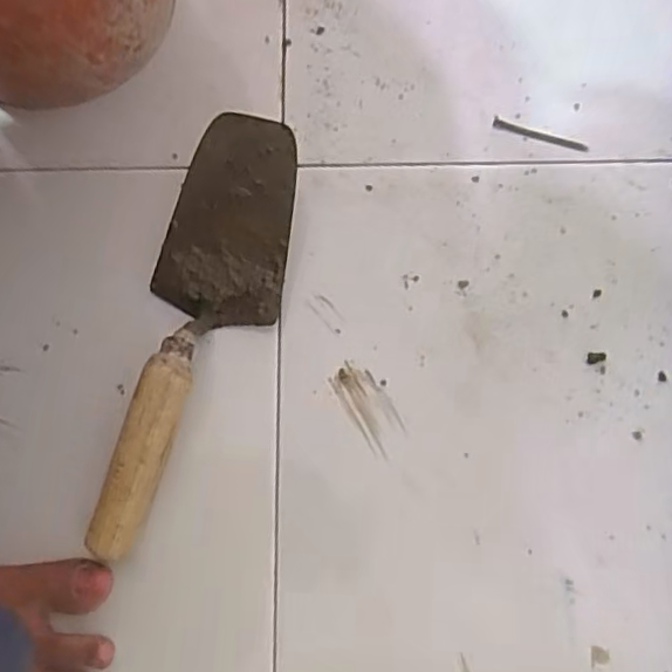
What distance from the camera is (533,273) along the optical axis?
18.85 inches

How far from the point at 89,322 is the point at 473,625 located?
0.325 meters

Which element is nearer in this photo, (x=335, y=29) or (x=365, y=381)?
(x=365, y=381)

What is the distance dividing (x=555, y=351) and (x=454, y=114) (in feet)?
0.625

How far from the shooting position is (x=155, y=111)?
52.5 cm

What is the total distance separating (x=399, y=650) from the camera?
424 mm

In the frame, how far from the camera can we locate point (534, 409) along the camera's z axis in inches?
17.90

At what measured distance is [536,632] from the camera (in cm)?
42.0

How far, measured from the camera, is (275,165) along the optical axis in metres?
0.448

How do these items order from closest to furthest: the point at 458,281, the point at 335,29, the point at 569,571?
1. the point at 569,571
2. the point at 458,281
3. the point at 335,29

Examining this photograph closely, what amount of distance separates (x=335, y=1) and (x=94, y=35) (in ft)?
0.618

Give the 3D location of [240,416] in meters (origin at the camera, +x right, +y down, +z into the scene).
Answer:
(-0.064, 0.054, 0.461)

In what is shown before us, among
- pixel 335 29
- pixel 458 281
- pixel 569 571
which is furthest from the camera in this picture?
pixel 335 29

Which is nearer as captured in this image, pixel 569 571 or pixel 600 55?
pixel 569 571

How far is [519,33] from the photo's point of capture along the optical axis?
529mm

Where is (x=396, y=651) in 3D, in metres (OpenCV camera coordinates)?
(0.038, 0.198, 0.424)

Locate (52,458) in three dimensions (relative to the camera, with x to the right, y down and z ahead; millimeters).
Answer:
(-189, 82, 457)

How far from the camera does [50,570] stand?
41.4 cm

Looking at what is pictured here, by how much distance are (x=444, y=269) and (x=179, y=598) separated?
28.1 cm

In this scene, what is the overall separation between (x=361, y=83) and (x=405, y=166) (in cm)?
7.5

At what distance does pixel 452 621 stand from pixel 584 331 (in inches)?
8.28

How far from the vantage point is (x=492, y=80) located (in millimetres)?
518

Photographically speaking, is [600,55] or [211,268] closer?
[211,268]
